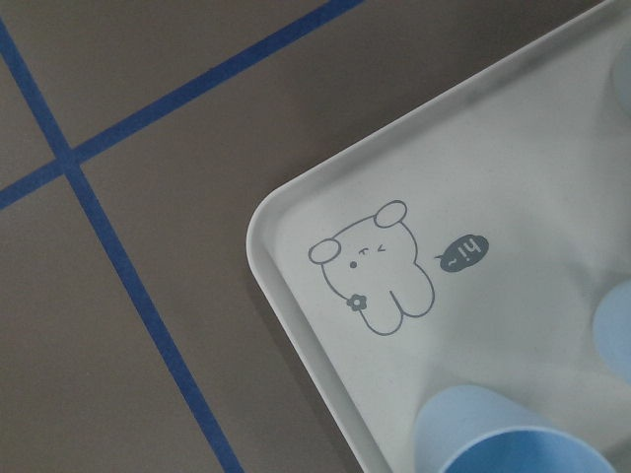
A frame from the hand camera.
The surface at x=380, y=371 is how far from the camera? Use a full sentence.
The surface at x=380, y=371 sits 25.0 centimeters from the camera.
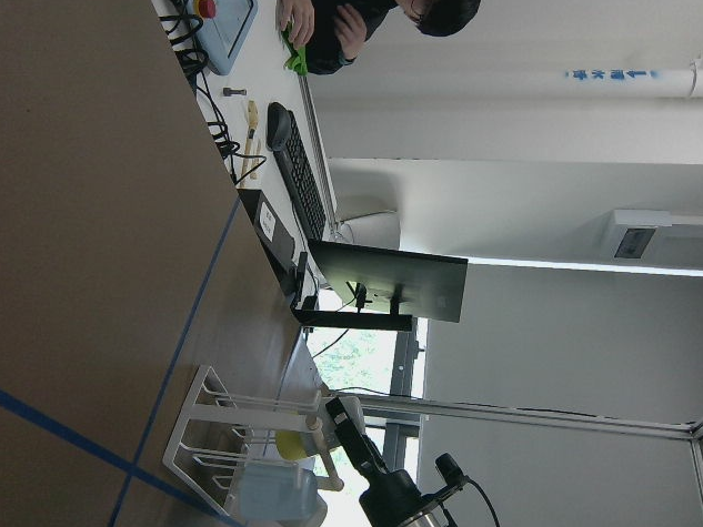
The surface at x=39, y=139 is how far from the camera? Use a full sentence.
The surface at x=39, y=139 sits 40.6 centimeters from the camera.
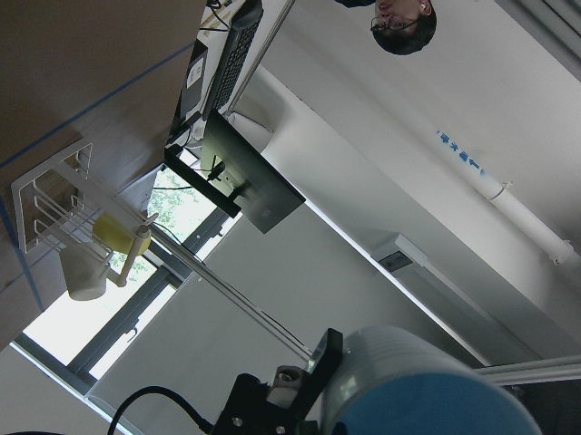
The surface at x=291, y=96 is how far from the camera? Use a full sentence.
The surface at x=291, y=96 sits 238.2 centimeters from the camera.
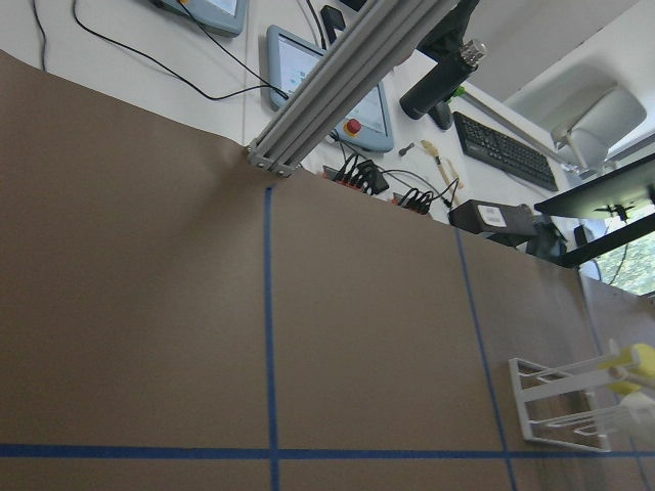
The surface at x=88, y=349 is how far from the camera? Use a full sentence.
The surface at x=88, y=349 sits 44.8 centimeters from the camera.
